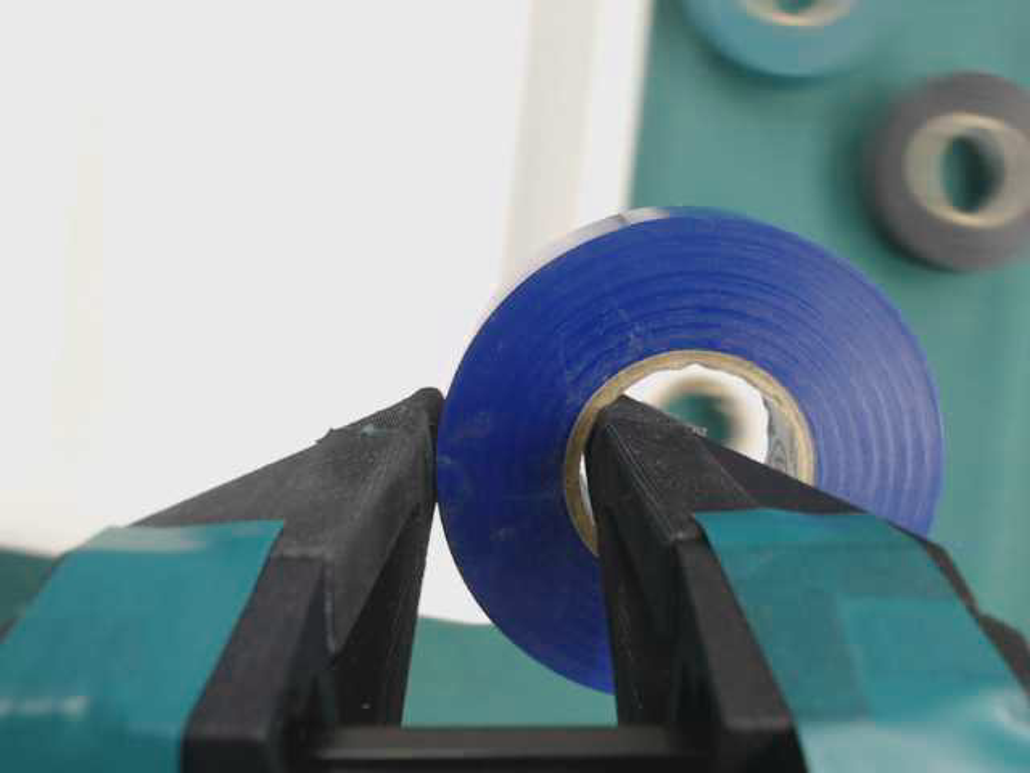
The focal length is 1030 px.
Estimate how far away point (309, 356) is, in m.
0.373
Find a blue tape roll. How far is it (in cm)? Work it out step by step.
Position in the image: (766, 39)
Edges: (708, 38), (871, 38)
Span in the image = 871 - 708 = 163 px
True span ~ 5.5 cm
Distance from the camera = focal length * true span / span in the image = 1030 * 5.5 / 163 = 34.8 cm
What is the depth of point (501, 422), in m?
0.144
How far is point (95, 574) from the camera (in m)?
0.089
